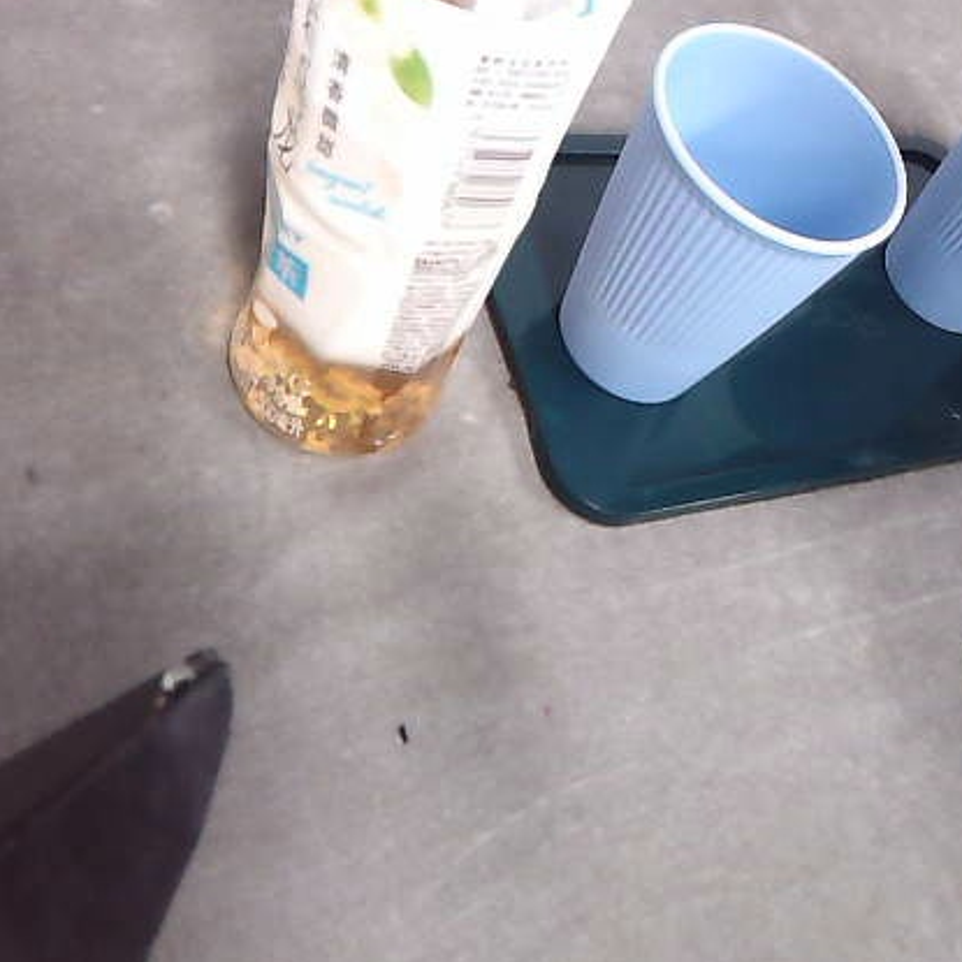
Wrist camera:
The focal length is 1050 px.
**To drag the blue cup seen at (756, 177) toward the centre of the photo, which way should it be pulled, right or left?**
left

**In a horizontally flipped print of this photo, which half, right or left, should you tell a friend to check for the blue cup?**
left

